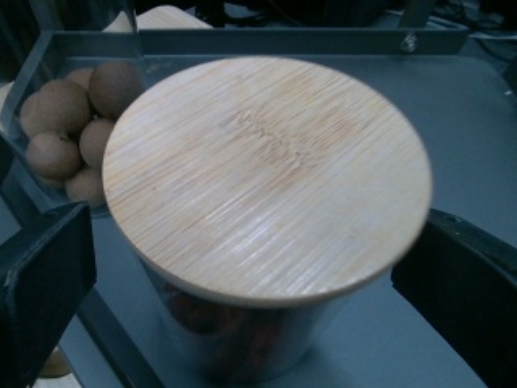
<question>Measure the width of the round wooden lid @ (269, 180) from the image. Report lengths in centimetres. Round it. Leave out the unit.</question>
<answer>6</answer>
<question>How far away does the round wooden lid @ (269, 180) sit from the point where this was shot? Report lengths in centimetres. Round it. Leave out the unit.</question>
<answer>7</answer>
